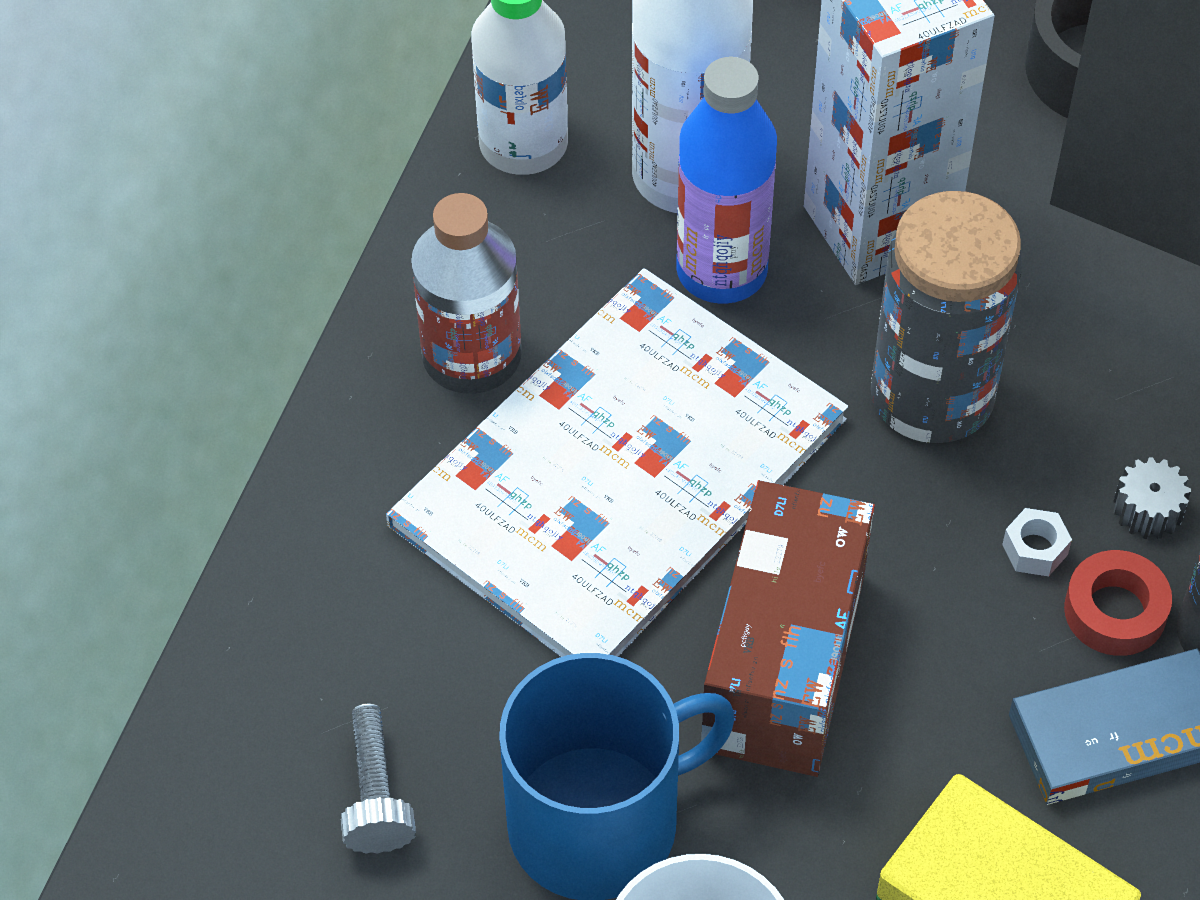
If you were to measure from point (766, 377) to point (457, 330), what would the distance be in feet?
0.60

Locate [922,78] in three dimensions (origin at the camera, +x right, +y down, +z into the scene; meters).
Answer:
(0.178, -0.205, 1.495)

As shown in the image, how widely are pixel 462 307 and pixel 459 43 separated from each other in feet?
2.87

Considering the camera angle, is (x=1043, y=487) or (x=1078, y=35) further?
(x=1078, y=35)

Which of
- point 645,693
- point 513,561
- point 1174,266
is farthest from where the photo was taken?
point 1174,266

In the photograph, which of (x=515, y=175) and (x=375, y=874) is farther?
(x=515, y=175)

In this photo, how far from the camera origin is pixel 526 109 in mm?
1633

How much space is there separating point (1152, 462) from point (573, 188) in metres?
0.40

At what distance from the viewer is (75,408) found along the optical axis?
1.75 metres

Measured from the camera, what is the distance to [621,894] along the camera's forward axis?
1.30 metres

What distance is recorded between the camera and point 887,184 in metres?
1.56

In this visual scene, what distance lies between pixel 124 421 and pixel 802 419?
1.697ft

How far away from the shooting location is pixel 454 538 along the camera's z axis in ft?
5.00

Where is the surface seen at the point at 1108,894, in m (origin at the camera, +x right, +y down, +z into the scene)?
(0.259, 0.226, 1.383)

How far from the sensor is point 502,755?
1.35 m

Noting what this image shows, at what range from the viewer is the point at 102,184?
1690 millimetres

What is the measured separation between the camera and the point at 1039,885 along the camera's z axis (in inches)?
54.55

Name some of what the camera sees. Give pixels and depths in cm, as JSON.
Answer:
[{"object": "box", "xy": [1112, 726], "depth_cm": 145.0}]
